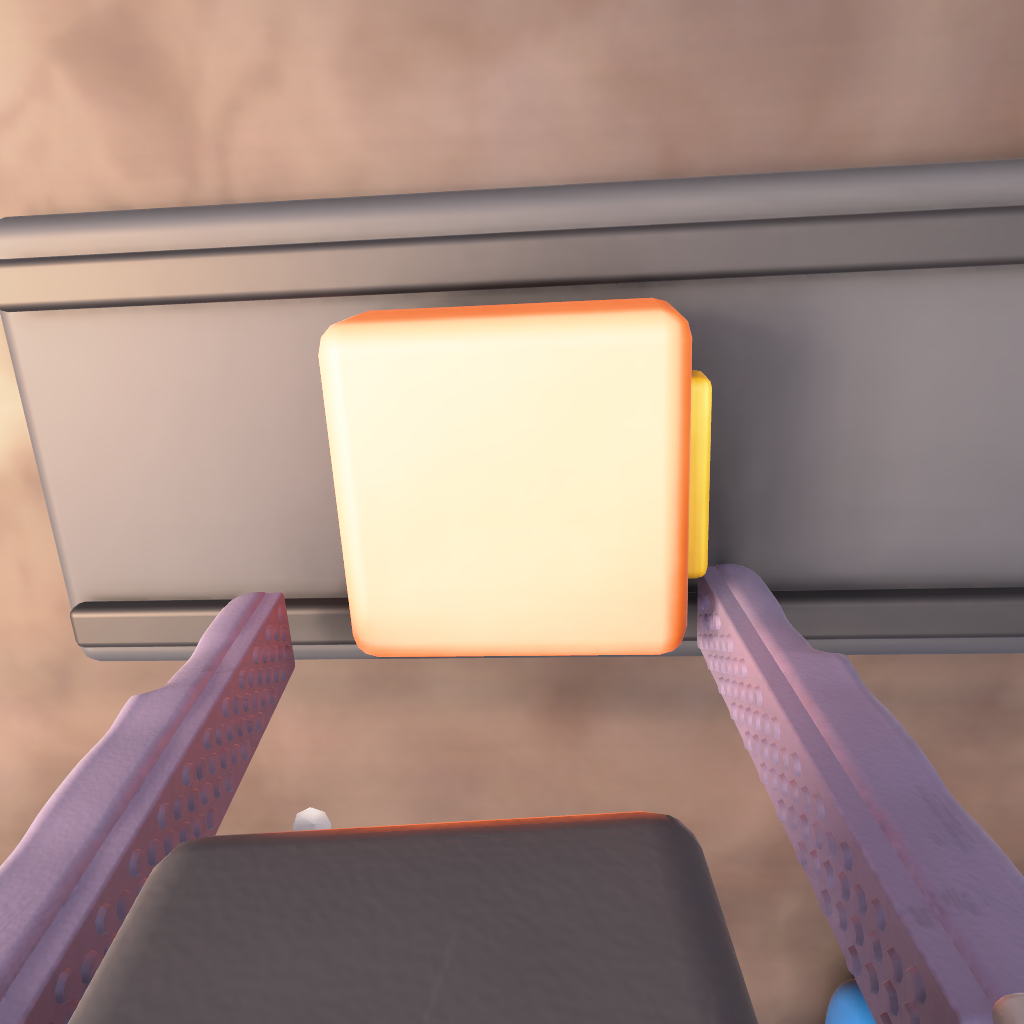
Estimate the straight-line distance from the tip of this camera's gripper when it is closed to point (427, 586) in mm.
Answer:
27

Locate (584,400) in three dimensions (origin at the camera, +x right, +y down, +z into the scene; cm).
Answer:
(1.1, -1.7, 13.1)

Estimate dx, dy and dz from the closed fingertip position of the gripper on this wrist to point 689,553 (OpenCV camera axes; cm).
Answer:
(3.5, -1.4, -2.1)

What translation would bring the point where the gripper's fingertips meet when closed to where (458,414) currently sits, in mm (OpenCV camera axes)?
(-5, -36, -34)

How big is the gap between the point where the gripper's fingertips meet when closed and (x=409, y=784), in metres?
0.07

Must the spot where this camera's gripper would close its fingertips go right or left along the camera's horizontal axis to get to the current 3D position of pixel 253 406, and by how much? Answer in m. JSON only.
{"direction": "left", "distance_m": 0.050}

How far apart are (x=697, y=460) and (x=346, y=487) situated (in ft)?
0.19

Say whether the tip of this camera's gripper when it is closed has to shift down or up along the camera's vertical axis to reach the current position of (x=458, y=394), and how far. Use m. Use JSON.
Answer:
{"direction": "up", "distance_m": 0.039}

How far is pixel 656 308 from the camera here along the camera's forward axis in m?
0.13

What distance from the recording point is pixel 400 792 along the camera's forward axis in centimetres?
21.6

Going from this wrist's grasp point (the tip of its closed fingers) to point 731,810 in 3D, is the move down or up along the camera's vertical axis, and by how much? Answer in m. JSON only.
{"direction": "down", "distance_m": 0.054}

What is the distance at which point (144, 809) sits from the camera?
0.337 feet

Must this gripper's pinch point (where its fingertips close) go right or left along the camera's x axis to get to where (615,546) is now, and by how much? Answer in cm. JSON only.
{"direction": "right", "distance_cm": 2.1}

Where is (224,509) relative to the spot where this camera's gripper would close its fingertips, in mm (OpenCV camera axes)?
(-58, -21, 14)

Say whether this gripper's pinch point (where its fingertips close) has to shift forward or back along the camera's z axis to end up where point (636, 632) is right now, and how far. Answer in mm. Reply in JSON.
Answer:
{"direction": "back", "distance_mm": 24}

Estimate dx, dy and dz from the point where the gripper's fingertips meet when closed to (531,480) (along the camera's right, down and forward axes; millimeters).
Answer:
(7, -26, -31)

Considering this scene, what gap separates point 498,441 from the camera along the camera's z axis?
0.442 feet

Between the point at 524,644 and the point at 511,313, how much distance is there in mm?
56

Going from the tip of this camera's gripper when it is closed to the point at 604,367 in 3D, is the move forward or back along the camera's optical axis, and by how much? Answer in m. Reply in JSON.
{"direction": "back", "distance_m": 0.038}

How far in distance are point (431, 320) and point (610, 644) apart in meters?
0.06
